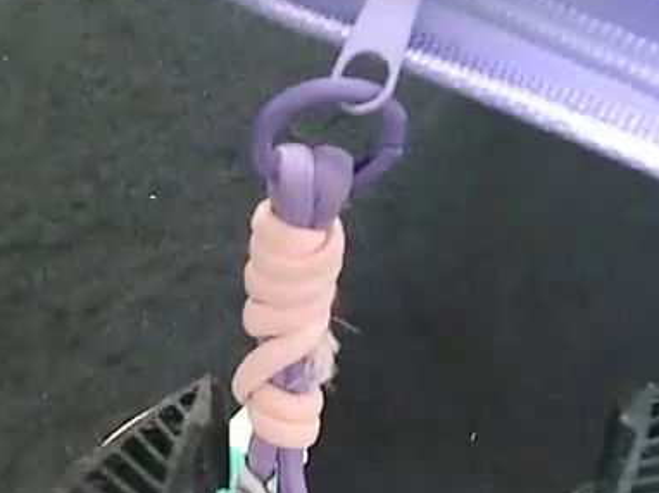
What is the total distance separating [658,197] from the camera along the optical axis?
0.889ft

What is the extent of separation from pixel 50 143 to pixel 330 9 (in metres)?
0.127

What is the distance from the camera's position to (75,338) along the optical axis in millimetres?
199

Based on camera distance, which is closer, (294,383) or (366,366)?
(294,383)

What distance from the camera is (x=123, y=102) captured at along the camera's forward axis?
0.801 ft

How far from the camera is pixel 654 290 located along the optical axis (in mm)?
249

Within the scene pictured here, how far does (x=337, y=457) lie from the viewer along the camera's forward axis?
0.197m

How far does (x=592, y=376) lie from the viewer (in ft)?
0.743

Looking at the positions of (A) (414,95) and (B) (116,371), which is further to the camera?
(A) (414,95)

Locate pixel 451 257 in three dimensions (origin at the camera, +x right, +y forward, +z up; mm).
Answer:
(37, 239, -4)

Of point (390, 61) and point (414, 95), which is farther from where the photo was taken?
point (414, 95)

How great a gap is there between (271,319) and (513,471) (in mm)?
114

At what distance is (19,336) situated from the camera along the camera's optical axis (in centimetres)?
19.6

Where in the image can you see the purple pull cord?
(295, 283)

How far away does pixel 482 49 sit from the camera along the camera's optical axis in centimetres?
12.0

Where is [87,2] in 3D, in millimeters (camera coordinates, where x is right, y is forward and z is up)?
(-81, 264, 81)

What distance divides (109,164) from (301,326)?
5.20 inches
